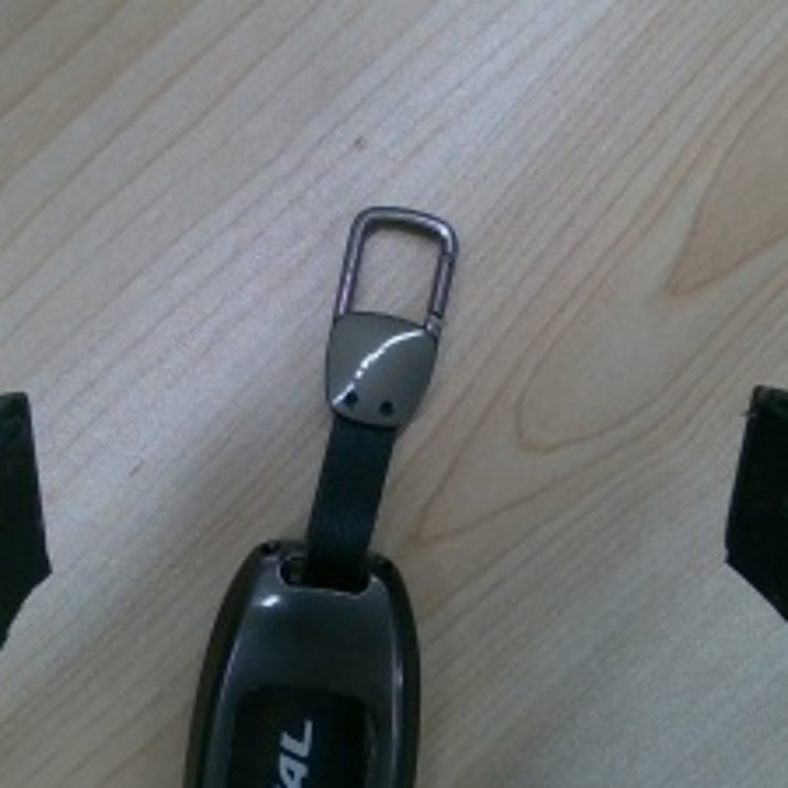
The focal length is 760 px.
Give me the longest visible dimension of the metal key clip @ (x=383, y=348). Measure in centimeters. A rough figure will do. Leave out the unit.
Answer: 4
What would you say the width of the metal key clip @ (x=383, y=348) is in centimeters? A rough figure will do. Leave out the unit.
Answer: 2
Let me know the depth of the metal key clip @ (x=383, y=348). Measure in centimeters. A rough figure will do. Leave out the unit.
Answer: 14
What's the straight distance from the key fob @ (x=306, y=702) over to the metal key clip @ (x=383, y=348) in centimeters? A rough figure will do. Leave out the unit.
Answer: 7
